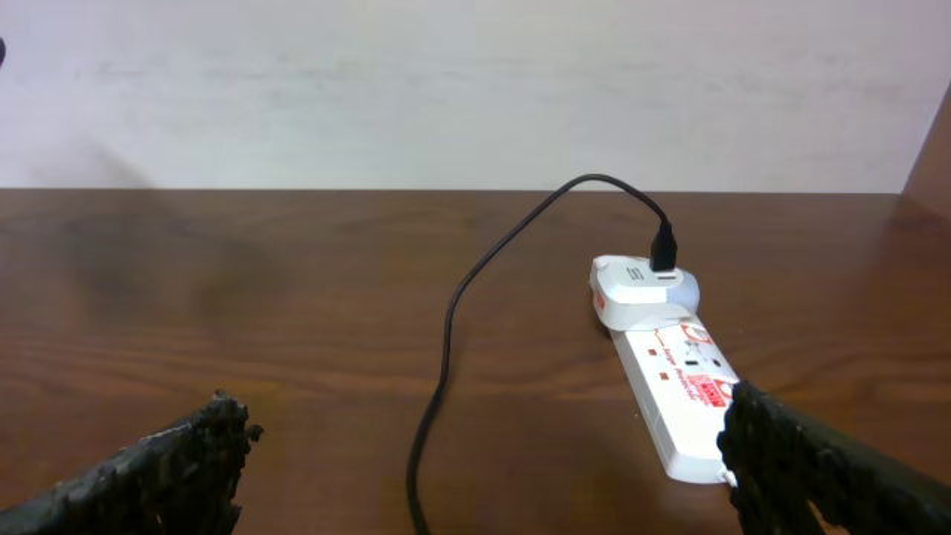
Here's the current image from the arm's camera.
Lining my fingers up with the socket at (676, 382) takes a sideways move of 12.6 cm to the right.
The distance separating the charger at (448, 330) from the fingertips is 27.8 cm.
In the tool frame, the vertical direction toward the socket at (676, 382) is down.
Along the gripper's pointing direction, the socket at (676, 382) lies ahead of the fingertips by 16.9 cm.
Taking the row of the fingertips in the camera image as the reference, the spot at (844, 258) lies above it.
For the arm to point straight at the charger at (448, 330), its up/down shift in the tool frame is 12.9 cm down.
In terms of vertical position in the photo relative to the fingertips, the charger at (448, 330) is further up.
